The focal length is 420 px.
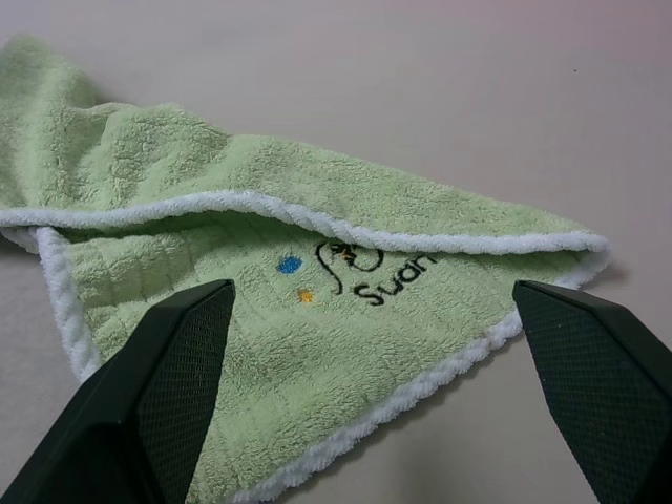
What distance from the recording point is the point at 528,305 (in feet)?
0.32

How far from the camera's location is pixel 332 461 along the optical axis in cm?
13.9

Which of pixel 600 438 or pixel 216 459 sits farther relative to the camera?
pixel 216 459

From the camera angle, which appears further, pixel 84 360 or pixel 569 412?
pixel 84 360

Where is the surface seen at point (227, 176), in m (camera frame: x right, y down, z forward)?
(-0.048, -0.035, 0.193)

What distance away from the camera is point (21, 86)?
9.87 inches

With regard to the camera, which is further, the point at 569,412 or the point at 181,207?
the point at 181,207

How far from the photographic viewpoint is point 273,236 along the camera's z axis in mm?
197

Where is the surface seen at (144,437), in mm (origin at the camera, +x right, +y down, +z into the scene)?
(-26, 26, 57)

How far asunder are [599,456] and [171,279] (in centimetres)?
16.4

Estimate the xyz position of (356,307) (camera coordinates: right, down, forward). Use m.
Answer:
(0.011, 0.023, 0.174)

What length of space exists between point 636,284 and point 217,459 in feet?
0.60

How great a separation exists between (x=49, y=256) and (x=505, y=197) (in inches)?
8.38

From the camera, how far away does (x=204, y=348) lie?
8.1cm

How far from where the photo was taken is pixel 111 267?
0.17 metres

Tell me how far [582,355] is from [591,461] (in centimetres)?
1.8

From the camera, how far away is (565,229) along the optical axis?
179 millimetres

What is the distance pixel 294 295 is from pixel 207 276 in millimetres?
42

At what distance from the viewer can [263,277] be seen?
0.19m

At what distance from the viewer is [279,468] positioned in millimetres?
136

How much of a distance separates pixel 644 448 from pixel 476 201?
0.16 metres

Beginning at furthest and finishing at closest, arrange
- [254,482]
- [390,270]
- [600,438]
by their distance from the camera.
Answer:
[390,270]
[254,482]
[600,438]

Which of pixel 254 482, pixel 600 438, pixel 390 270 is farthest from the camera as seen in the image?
pixel 390 270
